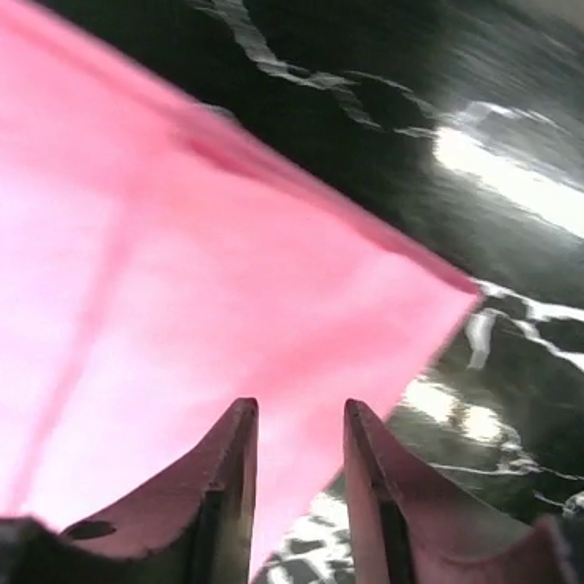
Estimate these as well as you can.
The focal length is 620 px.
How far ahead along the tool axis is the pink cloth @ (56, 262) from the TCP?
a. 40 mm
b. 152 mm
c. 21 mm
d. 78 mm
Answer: d.
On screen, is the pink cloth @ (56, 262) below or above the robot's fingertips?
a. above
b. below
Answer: a.
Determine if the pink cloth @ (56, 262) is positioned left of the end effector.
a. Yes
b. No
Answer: a.
